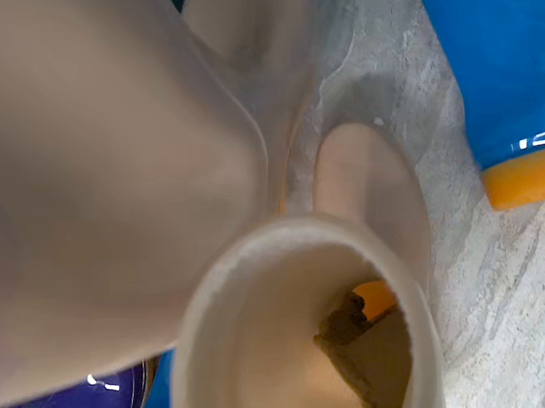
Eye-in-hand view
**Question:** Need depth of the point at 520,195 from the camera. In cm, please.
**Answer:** 26.0

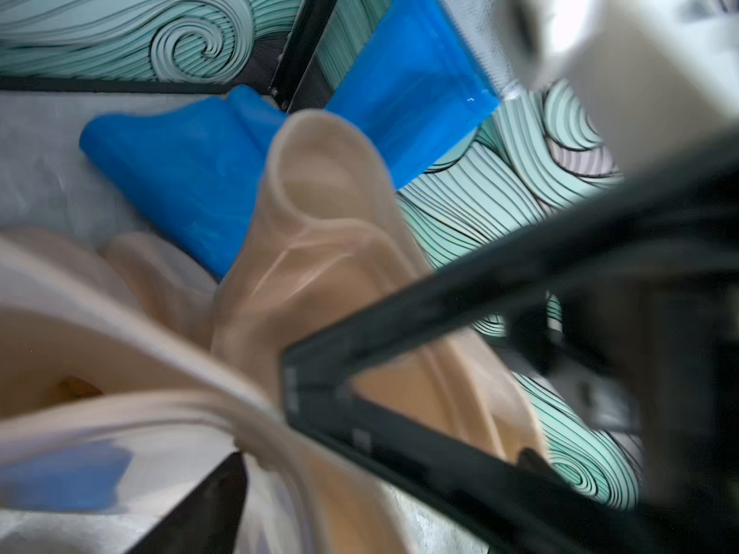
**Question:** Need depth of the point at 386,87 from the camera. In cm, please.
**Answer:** 33.7

